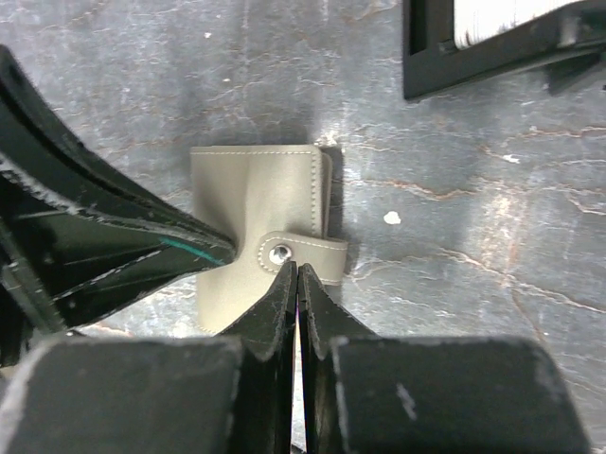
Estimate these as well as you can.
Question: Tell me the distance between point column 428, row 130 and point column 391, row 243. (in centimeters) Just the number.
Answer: 5.5

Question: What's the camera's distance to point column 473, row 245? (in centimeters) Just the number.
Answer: 16.5

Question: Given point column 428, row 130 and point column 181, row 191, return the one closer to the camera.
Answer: point column 428, row 130

